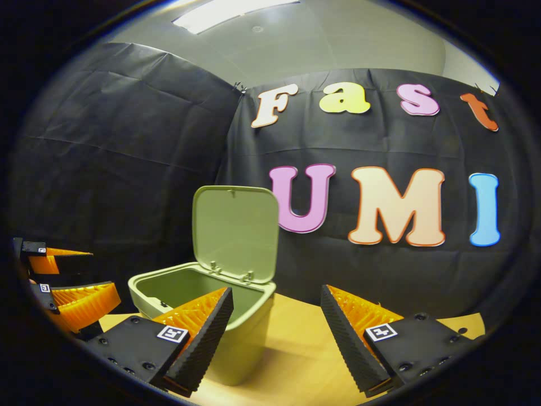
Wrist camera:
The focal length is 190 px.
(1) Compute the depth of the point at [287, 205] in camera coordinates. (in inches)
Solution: 31.6 inches
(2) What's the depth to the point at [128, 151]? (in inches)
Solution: 25.7 inches
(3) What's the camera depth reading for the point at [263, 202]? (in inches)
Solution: 12.0 inches
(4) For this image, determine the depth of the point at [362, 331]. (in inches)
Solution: 2.6 inches
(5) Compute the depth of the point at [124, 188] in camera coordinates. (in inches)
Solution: 26.5 inches
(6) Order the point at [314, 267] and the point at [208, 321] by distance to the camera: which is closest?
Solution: the point at [208, 321]
